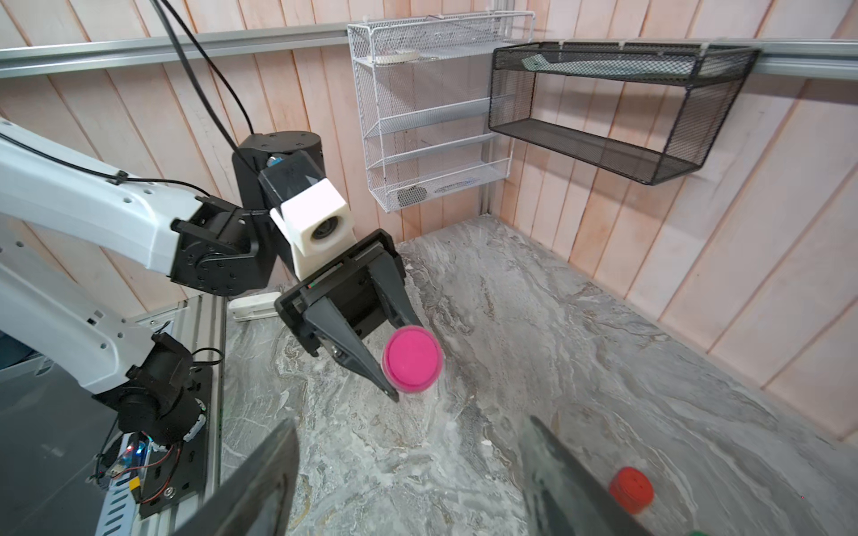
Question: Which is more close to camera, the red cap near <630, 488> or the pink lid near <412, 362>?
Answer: pink lid

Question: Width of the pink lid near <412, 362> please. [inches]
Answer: 1.3

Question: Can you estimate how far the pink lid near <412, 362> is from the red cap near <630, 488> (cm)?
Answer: 33.5

